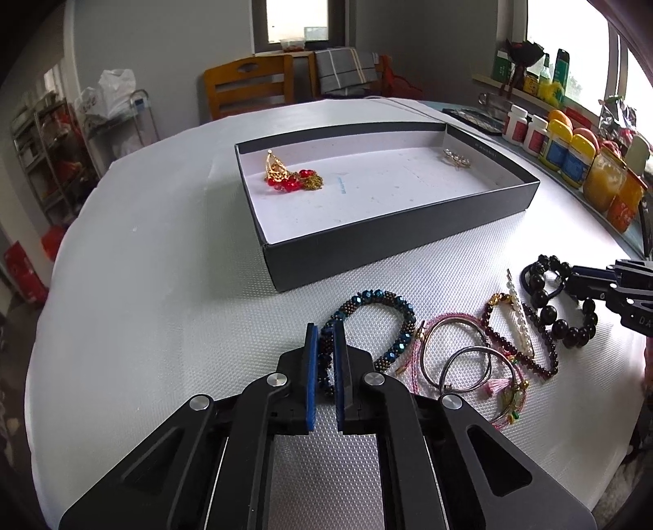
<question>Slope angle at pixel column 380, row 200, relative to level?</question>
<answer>about 1 degree</answer>
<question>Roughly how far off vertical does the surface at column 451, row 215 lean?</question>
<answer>about 3 degrees</answer>
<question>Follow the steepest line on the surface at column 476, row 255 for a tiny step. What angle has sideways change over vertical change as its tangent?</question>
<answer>about 90 degrees</answer>
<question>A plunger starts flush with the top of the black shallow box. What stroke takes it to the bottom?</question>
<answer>about 0.038 metres</answer>
